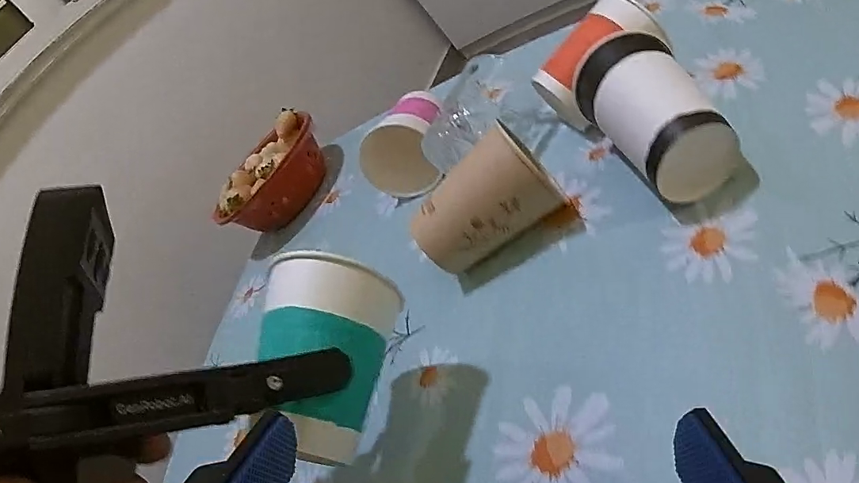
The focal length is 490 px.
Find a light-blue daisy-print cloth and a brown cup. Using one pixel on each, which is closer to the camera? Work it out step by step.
Light-blue daisy-print cloth: at (802, 303), depth ≈ 18.7 cm
Brown cup: at (498, 192), depth ≈ 28.0 cm
Comparison: 18.7 < 28.0
Closer to the camera: light-blue daisy-print cloth
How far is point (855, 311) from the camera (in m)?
0.168
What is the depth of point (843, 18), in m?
0.248
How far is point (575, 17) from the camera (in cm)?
144.0
